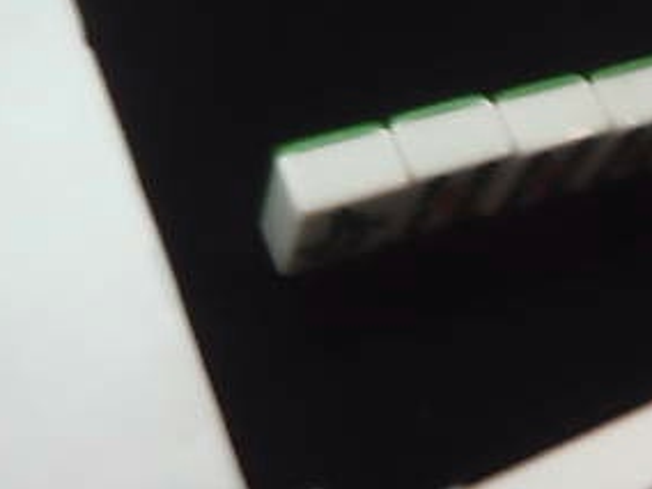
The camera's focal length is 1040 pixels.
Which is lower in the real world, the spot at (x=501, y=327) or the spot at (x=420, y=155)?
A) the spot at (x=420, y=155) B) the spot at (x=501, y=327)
B)
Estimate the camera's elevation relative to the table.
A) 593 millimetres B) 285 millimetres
B)
